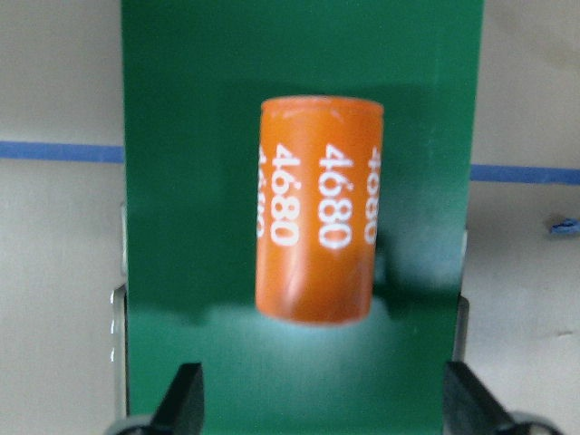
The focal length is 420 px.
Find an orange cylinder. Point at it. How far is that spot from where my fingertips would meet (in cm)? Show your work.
Where the fingertips would meet: pixel (324, 369), depth ≈ 16.0 cm
Orange cylinder: pixel (321, 142), depth ≈ 14.1 cm
Forward = object depth - fingertip depth = 14.1 - 16.0 = -1.9 cm
Right of the fingertips ≈ -0.3 cm
Down from the fingertips ≈ -8.3 cm
Total distance = √(forward² + right² + down²) = √((-1.9)² + (-0.3)² + (-8.3)²) = 8.5 cm
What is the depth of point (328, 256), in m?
0.145
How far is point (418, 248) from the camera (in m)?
0.187
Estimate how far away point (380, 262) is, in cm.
18.7
